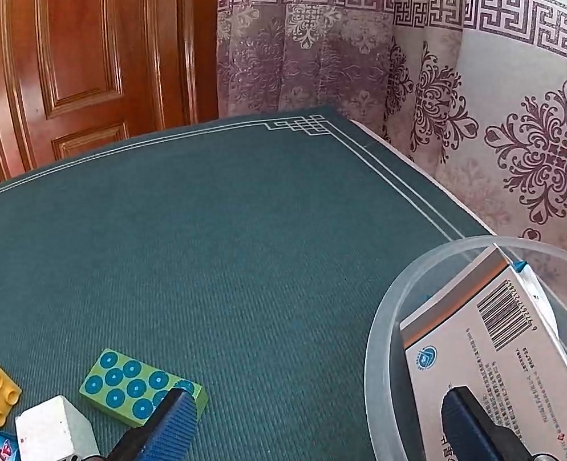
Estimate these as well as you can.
[request] Checking: how far is the point at (282, 293) from my camera right now? Use a full sentence.
[reply] The point at (282, 293) sits 20.8 cm from the camera.
[request] Please give distance of the point at (306, 240) from the point at (529, 124). Use a full sentence.
[reply] The direct distance between the point at (306, 240) and the point at (529, 124) works out to 22.3 cm.
[request] Next, the distance between the point at (531, 57) and the point at (87, 267). Use a full sentence.
[reply] The direct distance between the point at (531, 57) and the point at (87, 267) works out to 38.8 cm.
[request] From the camera's point of view, which is nearer: the point at (306, 240) or the point at (219, 282)? Use a full sentence.
[reply] Looking at the point at (306, 240) and the point at (219, 282), what sits nearer the lens is the point at (219, 282).
